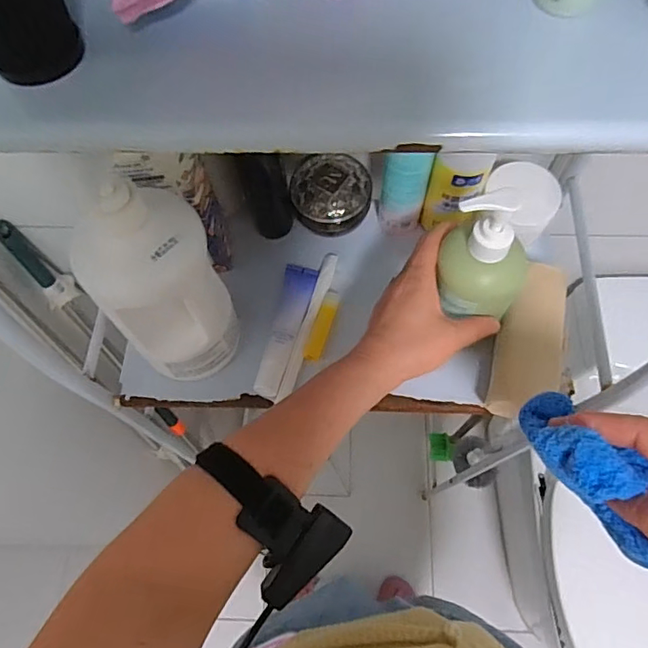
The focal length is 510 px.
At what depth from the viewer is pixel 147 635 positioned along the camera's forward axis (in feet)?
0.862

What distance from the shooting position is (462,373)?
0.488m

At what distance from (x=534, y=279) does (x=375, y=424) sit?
0.893m

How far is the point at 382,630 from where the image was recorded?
380 millimetres

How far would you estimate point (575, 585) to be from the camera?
2.674ft

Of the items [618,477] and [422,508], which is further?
[422,508]

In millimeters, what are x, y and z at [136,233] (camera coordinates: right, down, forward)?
(-120, -58, 329)

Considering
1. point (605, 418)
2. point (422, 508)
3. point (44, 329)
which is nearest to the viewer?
point (605, 418)

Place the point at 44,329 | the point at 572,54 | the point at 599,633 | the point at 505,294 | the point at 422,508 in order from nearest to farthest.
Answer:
1. the point at 572,54
2. the point at 505,294
3. the point at 44,329
4. the point at 599,633
5. the point at 422,508

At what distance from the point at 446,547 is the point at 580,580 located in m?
0.470

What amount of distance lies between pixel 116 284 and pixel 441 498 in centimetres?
111.2

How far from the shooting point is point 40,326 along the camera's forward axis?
70.9 cm

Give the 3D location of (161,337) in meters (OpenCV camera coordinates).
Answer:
(-0.130, 0.011, 0.413)

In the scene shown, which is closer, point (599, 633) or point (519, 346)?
point (519, 346)

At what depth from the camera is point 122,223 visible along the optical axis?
320 millimetres

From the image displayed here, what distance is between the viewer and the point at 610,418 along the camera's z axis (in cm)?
26.7

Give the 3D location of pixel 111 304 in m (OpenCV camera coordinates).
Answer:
(-0.151, -0.014, 0.365)

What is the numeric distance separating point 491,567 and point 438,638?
0.979m

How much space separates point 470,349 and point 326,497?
0.901m

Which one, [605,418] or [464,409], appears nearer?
[605,418]

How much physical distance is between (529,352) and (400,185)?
0.190 meters

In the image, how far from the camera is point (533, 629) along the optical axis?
3.810 ft

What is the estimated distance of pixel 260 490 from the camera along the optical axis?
318 millimetres
